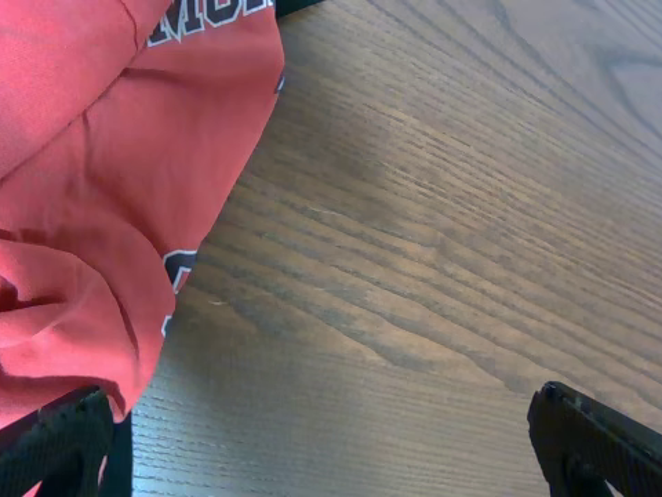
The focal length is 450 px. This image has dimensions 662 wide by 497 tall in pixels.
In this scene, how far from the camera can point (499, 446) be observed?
27.4 cm

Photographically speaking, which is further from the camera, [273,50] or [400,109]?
[400,109]

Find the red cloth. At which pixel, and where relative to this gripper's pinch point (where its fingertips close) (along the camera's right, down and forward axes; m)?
(29, 207), offset (-0.097, -0.047, 0.050)

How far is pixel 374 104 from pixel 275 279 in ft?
0.38

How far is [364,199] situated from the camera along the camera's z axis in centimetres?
25.0

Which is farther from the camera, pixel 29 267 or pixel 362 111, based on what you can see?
pixel 362 111

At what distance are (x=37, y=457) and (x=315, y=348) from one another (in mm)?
168

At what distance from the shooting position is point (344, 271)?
0.794ft

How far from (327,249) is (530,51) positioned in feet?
0.67

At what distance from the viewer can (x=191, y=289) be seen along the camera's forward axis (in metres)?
0.21

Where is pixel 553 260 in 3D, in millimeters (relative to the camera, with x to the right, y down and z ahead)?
(149, 8, 303)

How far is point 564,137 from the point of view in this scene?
0.32 m

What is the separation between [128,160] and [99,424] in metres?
0.12

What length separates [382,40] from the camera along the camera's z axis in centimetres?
26.2

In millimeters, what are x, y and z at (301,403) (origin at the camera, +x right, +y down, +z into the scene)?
(-15, 79, 227)

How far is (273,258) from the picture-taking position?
0.23 metres

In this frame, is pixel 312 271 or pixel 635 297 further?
pixel 635 297

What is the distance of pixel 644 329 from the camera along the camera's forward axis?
0.33 meters
